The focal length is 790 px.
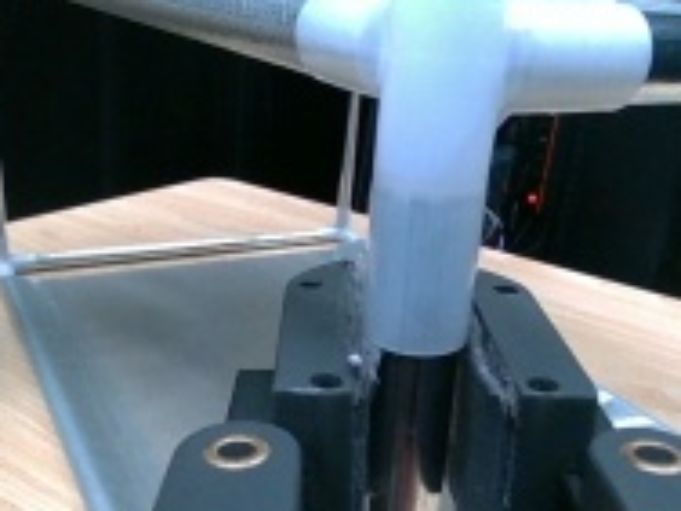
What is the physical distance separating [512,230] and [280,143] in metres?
0.733

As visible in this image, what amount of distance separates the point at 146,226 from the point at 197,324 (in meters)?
0.199

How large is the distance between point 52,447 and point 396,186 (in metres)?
0.310

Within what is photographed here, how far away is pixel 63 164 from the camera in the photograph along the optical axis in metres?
1.473

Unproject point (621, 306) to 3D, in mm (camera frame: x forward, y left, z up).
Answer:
(560, -199, -36)

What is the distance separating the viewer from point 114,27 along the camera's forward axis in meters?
1.488

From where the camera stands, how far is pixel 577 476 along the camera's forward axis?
7.5 centimetres

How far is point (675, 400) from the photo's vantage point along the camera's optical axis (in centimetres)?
42.9

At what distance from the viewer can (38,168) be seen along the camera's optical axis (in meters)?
1.433

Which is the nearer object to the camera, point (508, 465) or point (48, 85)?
point (508, 465)

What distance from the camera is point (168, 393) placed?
396mm

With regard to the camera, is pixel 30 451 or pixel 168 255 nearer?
pixel 30 451

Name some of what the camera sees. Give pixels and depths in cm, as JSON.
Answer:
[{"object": "white corner joint", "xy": [440, 70], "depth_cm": 7.4}, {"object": "upright leg", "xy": [403, 414], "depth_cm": 8.7}]

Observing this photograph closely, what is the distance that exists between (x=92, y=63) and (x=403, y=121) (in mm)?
1515

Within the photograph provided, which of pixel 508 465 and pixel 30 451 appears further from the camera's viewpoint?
pixel 30 451

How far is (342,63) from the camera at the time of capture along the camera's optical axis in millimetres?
82

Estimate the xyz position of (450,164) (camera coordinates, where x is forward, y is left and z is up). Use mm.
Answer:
(77, -11, 9)

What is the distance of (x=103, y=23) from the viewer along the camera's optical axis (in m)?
1.471
